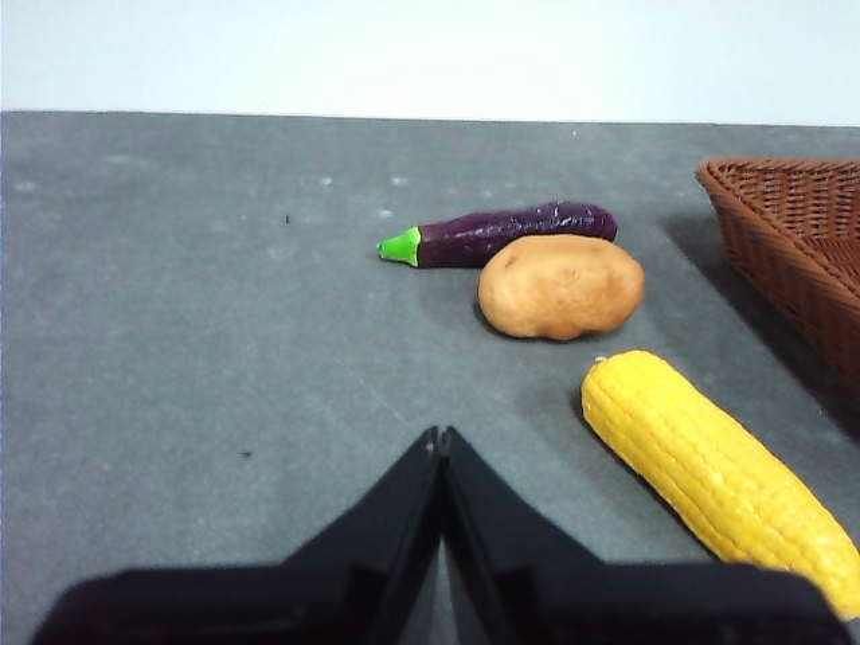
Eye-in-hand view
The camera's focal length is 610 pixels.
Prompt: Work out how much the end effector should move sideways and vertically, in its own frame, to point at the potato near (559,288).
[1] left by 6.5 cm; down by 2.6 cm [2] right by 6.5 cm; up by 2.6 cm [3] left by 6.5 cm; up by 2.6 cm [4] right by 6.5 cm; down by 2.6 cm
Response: 4

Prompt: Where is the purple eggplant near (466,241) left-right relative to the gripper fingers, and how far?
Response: right by 1.8 cm

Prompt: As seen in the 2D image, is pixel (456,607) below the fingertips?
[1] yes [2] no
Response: 1

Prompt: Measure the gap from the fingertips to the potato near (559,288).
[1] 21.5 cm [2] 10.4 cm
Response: 1

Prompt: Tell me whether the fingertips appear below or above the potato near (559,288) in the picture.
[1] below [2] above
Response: 1

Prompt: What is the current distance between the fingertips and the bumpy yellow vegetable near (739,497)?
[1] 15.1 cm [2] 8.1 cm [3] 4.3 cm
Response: 1

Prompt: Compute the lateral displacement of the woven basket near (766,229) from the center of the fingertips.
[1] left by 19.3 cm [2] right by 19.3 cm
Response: 2

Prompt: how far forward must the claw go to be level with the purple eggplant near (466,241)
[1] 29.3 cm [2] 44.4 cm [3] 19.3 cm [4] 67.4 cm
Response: 1

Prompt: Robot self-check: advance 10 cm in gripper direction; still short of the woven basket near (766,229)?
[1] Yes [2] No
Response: 1

